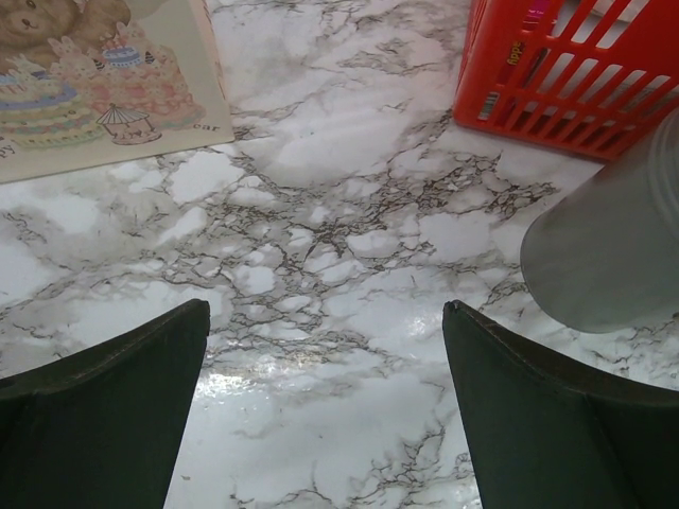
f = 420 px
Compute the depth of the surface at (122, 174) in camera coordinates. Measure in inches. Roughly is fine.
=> 13 in
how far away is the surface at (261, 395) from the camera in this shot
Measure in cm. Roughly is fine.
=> 29 cm
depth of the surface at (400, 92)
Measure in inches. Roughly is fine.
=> 14 in
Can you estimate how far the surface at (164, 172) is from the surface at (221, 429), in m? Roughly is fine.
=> 0.20 m
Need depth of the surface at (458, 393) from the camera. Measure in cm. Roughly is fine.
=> 13 cm
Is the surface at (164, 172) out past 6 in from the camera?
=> yes
